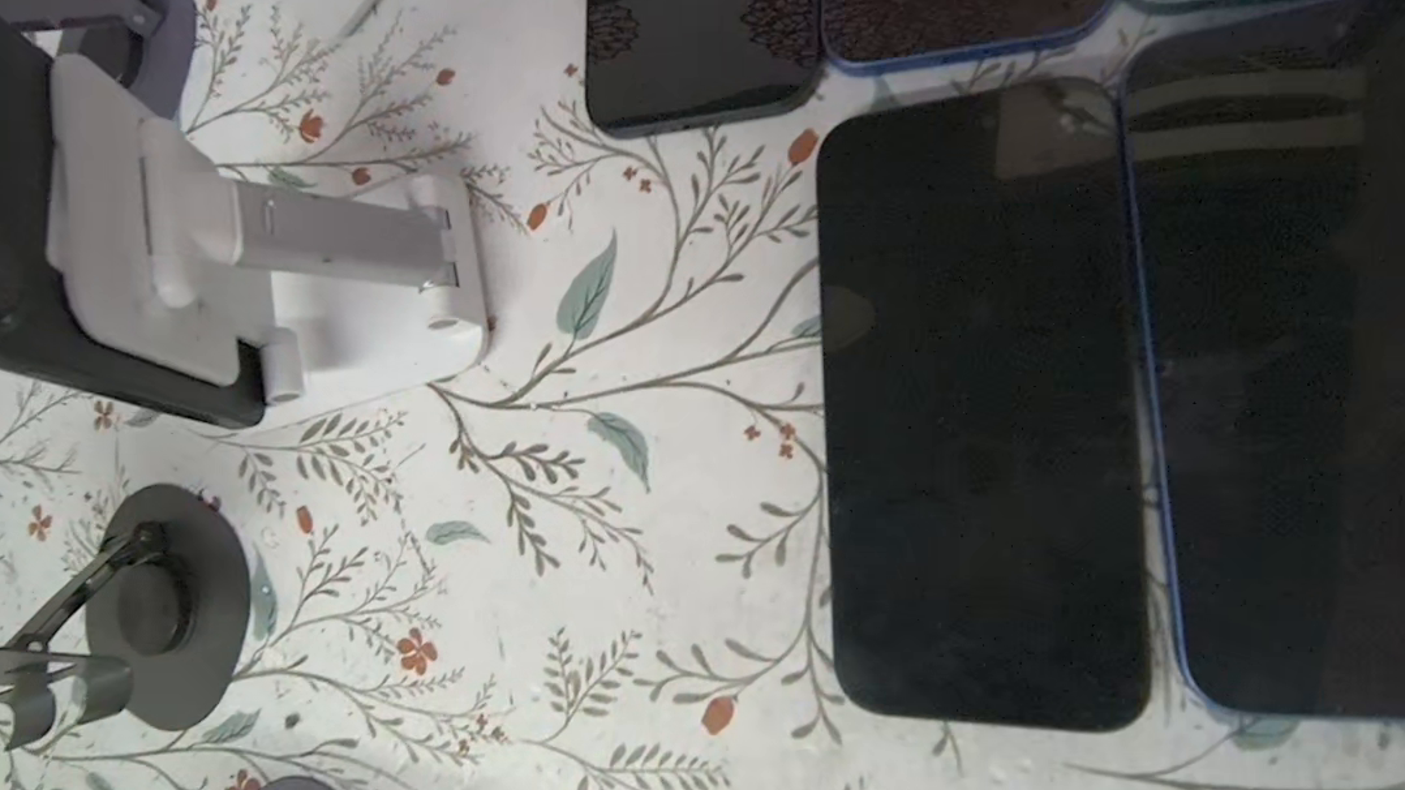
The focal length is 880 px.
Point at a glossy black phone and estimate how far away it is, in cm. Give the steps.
Location: (1380, 559)
Endpoints: (1311, 6), (1399, 717)
Apparent span = √((1399 − 1311)² + (717 − 6)²) = 716 px
True span ≈ 14.6 cm
Depth = focal length × true span / apparent span = 880 × 14.6 / 716 = 17.9 cm
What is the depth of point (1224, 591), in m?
0.20
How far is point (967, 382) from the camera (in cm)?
22.2
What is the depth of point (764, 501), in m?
0.25
